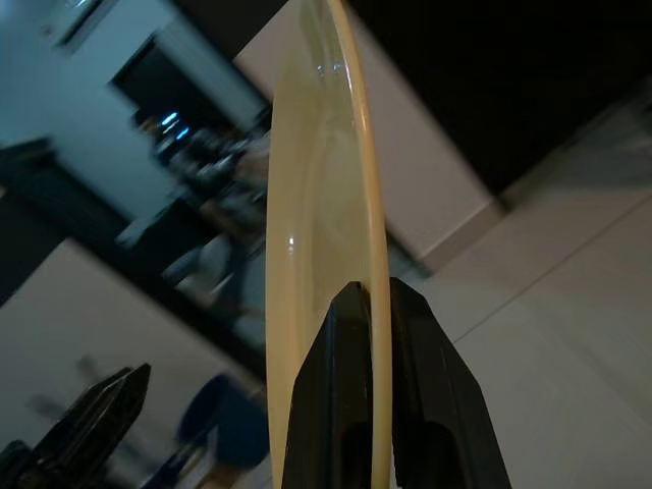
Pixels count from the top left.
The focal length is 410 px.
Estimate how far the surface at column 356, row 418 lies from the surface at column 270, row 305 in the physical scene. [centimeters]
15.7

Pick the nearer of the surface at column 294, row 287 and the surface at column 430, row 377.
surface at column 430, row 377

Let me check the distance from the surface at column 430, row 377 to the surface at column 294, row 287. [centimeters]
14.0

The surface at column 372, row 207 and the surface at column 287, row 157: which one is nearer to the camera?
surface at column 372, row 207

Please identify which of the surface at column 270, row 305 and the surface at column 293, row 440 is nearest the camera.
surface at column 293, row 440

From the camera, how far is the surface at column 356, row 418, in centimeters?
6.3

distance from the surface at column 293, row 440 to the surface at column 287, row 157, in centimeters?
14.5

